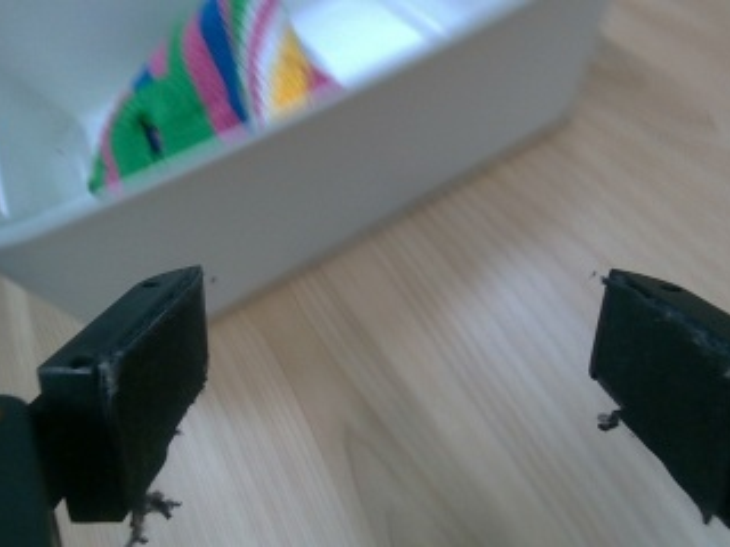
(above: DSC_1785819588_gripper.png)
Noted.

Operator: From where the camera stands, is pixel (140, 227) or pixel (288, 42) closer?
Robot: pixel (140, 227)
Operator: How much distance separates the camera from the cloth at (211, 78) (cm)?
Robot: 22.7cm
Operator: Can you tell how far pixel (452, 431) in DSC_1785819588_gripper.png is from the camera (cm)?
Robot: 18.5cm
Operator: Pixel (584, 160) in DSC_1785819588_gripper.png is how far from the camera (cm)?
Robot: 24.5cm
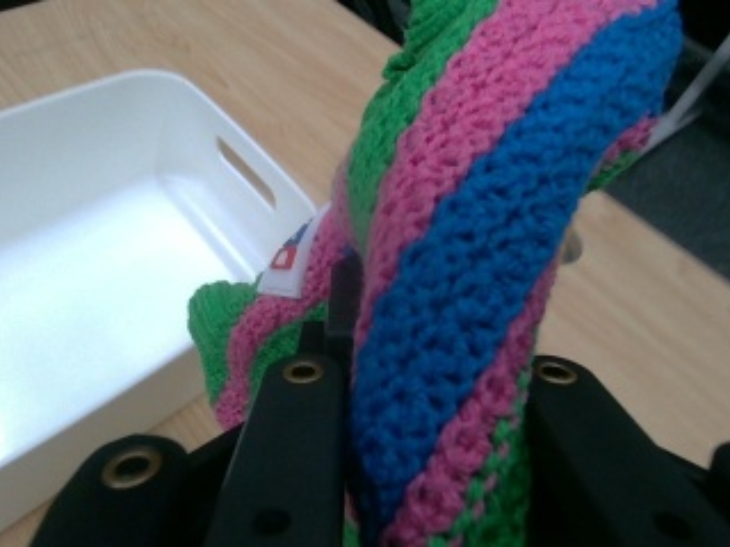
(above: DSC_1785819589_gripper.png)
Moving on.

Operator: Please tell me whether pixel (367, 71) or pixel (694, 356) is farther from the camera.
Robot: pixel (367, 71)
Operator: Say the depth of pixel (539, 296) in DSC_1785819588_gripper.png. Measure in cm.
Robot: 20.9cm
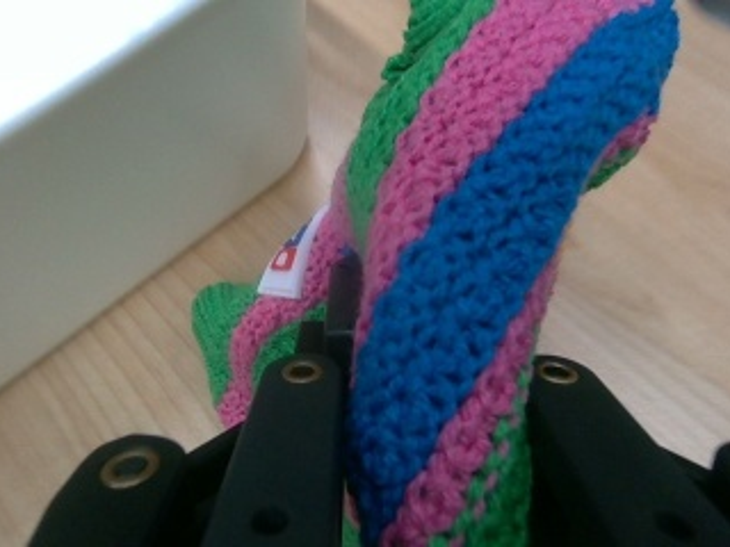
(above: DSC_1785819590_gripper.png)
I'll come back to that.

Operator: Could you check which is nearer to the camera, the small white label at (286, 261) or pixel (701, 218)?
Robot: the small white label at (286, 261)
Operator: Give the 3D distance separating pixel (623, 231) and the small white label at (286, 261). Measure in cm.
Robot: 13.6cm
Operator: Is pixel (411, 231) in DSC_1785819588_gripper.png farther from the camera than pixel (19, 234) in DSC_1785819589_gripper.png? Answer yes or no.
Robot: no
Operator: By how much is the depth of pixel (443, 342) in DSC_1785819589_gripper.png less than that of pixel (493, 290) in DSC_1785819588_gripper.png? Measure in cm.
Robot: 14.8cm
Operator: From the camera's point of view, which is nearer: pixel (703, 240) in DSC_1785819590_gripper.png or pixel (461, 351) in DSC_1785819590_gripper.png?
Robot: pixel (461, 351) in DSC_1785819590_gripper.png
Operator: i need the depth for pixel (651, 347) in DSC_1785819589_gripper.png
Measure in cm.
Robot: 37.4cm
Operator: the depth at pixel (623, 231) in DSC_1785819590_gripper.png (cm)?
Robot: 19.0cm
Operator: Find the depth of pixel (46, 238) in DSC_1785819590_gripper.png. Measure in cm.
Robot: 12.4cm
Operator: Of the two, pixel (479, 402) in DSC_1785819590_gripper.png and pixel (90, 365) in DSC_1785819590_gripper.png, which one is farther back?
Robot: pixel (90, 365) in DSC_1785819590_gripper.png
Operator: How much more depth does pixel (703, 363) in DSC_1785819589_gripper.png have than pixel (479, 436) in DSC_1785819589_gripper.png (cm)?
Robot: 30.9cm
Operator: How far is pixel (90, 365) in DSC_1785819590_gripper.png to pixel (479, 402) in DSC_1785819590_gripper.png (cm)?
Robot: 14.7cm
